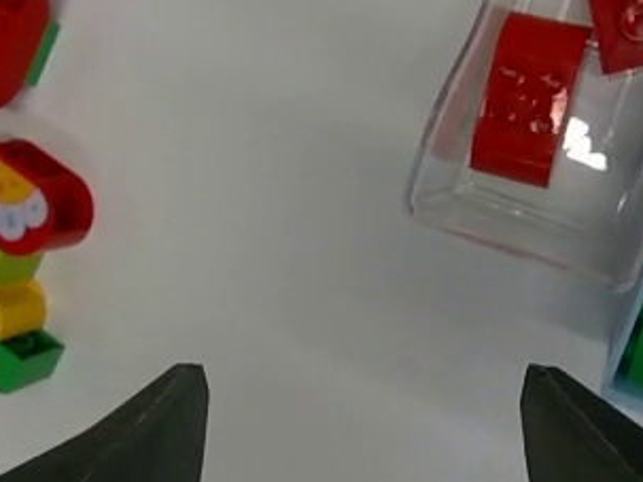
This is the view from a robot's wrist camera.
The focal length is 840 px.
From this vantage point, how far off is the spot at pixel [168, 425]?

12.1 centimeters

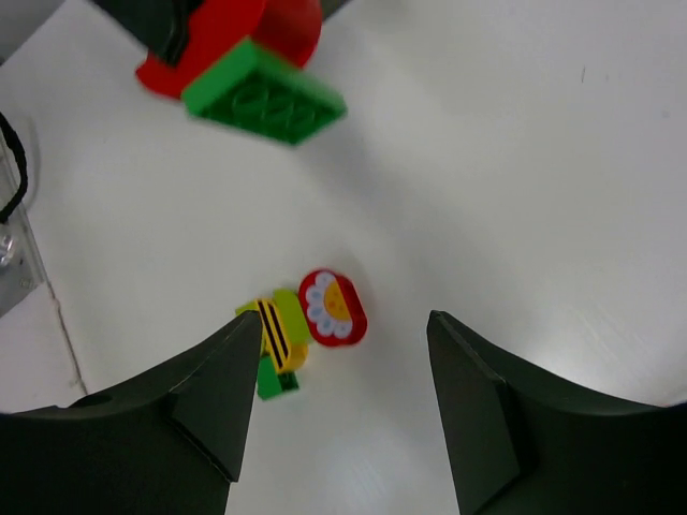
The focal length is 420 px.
From this vantage point, how far off is the spot at pixel [74, 157]?

50.1 centimeters

